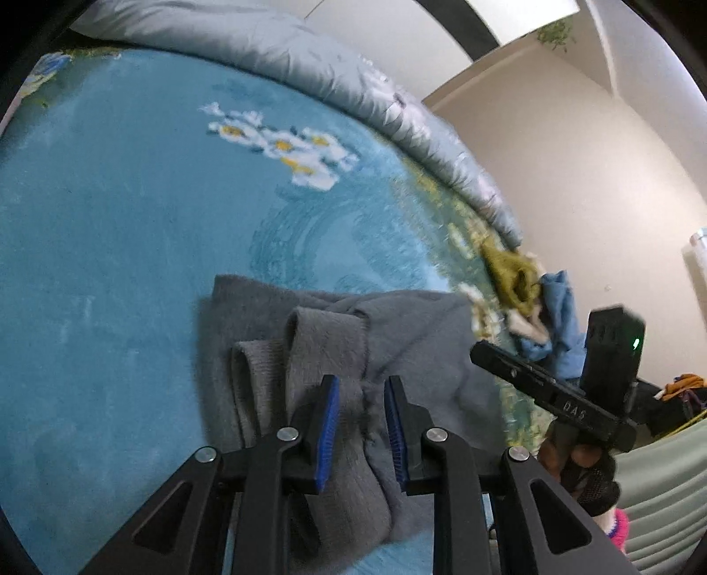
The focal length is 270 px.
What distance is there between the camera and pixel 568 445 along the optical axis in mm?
160

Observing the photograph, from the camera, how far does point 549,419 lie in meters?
0.590

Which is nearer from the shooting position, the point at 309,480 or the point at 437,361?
the point at 309,480

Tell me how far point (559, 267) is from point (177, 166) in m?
2.442

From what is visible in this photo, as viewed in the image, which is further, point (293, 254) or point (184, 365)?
point (293, 254)

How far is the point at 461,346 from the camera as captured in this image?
0.678 feet

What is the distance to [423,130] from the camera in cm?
52.2

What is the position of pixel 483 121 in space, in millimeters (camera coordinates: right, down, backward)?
(1425, -2140, -2290)

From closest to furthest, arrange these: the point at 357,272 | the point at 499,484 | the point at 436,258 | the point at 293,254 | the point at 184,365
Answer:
1. the point at 499,484
2. the point at 184,365
3. the point at 293,254
4. the point at 357,272
5. the point at 436,258

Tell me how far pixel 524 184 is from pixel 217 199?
2706mm

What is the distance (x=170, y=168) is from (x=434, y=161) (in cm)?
60.0

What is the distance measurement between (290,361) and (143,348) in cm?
8.8

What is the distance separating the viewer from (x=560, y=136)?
164.5 cm

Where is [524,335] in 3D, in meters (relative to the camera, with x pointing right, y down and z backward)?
(0.349, 0.053, -0.491)

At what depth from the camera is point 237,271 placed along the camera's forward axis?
0.578ft

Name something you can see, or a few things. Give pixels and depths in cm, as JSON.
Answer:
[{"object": "blue floral blanket", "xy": [133, 221], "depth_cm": 13.0}, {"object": "ribbed cuff", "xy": [252, 376], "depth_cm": 11.6}, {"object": "blue cloth", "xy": [557, 319], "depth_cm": 52.1}, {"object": "olive knit", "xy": [513, 274], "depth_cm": 56.0}, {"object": "grey garment", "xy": [345, 350], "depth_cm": 13.4}]

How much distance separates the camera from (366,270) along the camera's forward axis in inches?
10.74

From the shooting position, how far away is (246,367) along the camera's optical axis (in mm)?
124
